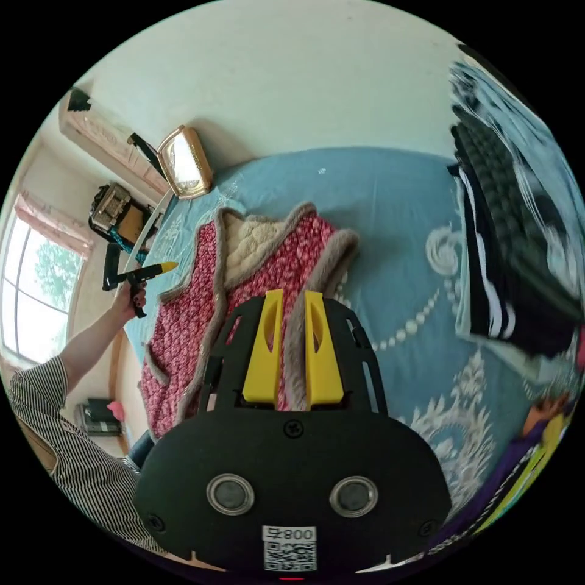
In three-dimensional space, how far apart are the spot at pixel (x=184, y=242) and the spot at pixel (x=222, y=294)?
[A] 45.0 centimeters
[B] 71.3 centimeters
[A] 45.0 centimeters
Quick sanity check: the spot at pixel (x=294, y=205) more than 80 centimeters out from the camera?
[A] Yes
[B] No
[B] No
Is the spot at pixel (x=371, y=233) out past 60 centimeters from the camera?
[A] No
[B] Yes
[A] No
